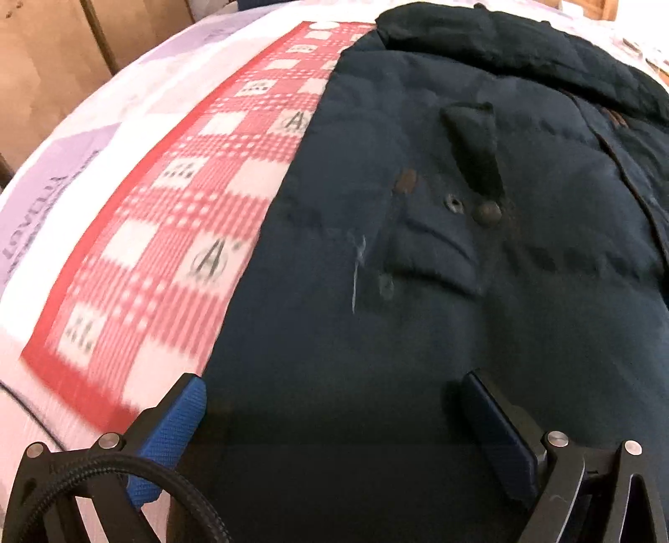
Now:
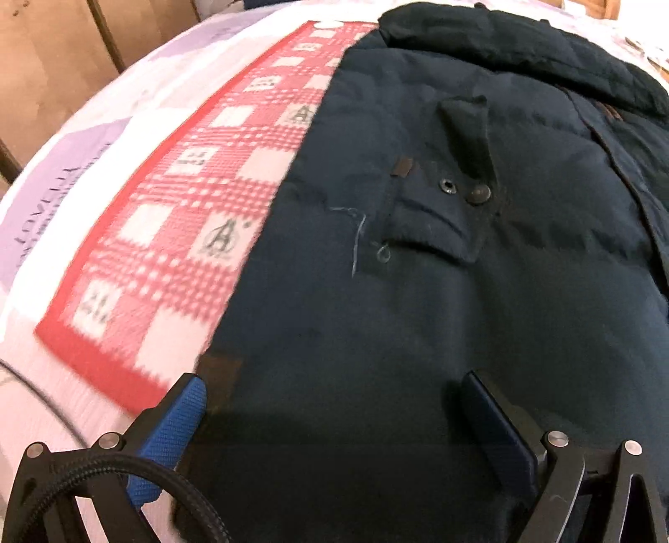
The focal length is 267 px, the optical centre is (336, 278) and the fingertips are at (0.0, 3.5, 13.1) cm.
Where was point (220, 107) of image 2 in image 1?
[210, 113]
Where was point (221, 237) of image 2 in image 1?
[209, 261]
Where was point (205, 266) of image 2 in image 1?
[192, 293]
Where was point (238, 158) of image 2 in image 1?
[229, 170]
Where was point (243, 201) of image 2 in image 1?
[232, 219]
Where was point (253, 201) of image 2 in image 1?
[243, 220]
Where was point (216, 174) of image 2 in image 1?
[205, 188]
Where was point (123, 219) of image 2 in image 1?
[108, 236]
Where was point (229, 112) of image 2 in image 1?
[219, 118]
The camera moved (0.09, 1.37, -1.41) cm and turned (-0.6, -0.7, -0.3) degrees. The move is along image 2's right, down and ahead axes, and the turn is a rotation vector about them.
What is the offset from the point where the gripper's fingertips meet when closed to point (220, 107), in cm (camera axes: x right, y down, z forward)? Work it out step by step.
Match in image 1: (210, 113)
Lens distortion: too large to triangulate
Estimated depth ~ 22.1 cm
Right of the camera ~ -12.4 cm
Down from the camera ~ -18.3 cm
Offset = (right, down, depth) - fingertips = (-12.4, -18.3, 22.1) - (0.0, 3.5, 13.1) = (-12.4, -21.8, 9.0) cm
Is that point where the fingertips would close? no
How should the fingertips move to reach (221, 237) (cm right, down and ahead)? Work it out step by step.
Match in image 1: (209, 261)
Lens distortion: small
With the camera's turn undone = (209, 261) rotated by (0.6, 0.7, 0.3) degrees = (213, 258)
Shift in y = 258 - 237 = 21 px
Pixels from centre = 258 - 278 = -20 px
Depth = (focal length * move down - pixels from centre * move ahead) / shift = (267 * 1.37 - (-20) * (-1.41)) / 21 = (365.79 - 28.2) / 21 = 337.59 / 21 = 16.1 cm
Right of the camera ~ -7.5 cm
Down from the camera ~ -2.7 cm
Offset = (right, down, depth) - fingertips = (-7.5, -2.7, 16.1) - (0.0, 3.5, 13.1) = (-7.5, -6.2, 3.0) cm
Is that point where the fingertips would close? no
